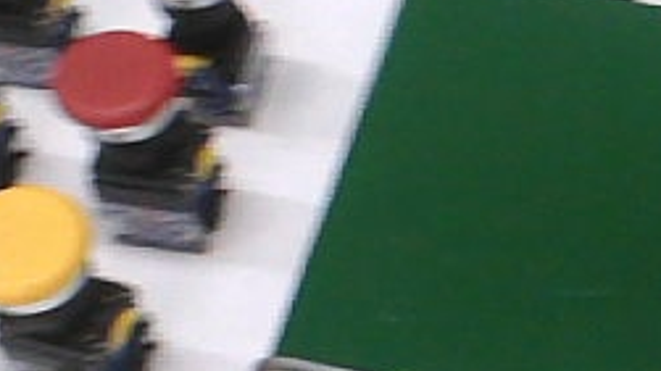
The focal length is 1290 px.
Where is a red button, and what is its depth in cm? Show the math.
Pixel: (114, 77)
Edges: (53, 81), (177, 81)
Size in the image = 177 - 53 = 124 px
Real size ≈ 3.7 cm
Depth = focal length × real size / size in the image = 1290 × 3.7 / 124 = 38.5 cm
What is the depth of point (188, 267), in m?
0.436
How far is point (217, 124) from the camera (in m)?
0.472
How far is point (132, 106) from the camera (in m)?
0.382
